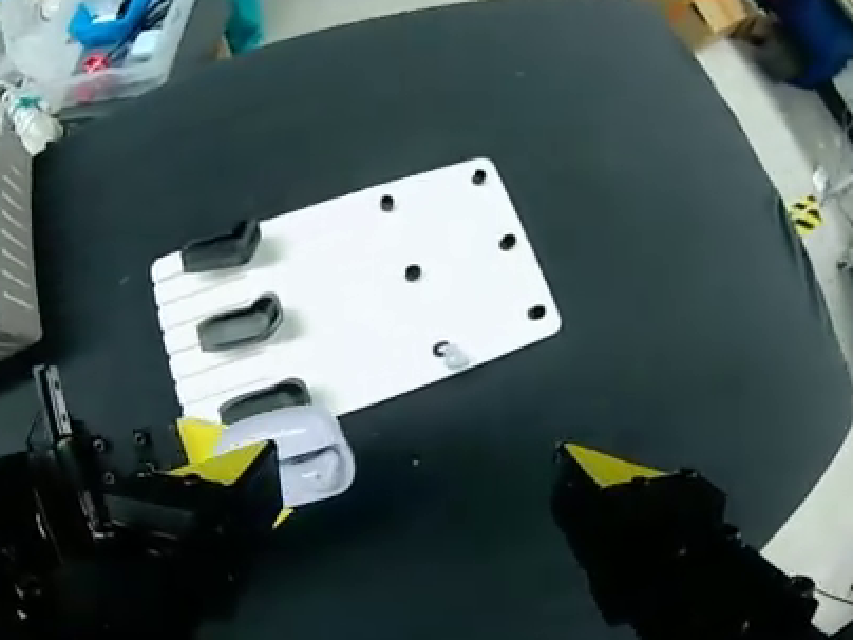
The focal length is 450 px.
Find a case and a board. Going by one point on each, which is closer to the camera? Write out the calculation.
Case: pixel (307, 453), depth ~ 15.5 cm
Board: pixel (368, 262), depth ~ 33.8 cm
Comparison: 15.5 < 33.8
Closer: case
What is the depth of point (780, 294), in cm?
39.0
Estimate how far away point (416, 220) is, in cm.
35.1
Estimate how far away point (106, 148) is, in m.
0.349
